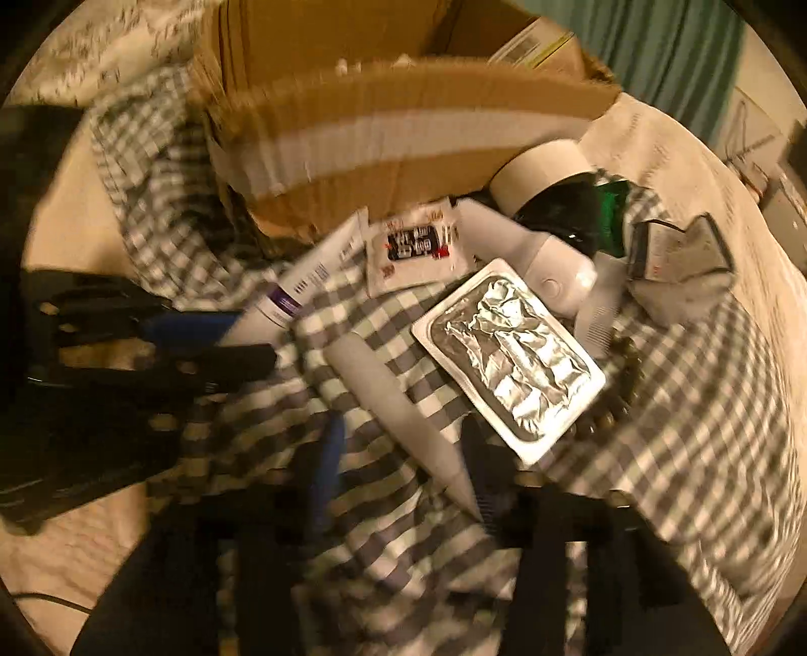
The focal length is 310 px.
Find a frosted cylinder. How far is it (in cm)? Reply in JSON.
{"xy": [398, 403], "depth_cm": 14.8}
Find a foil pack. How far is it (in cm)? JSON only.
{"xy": [510, 353], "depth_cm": 15.2}
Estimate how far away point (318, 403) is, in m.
0.16
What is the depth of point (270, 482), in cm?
7.6
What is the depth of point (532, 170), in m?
0.17
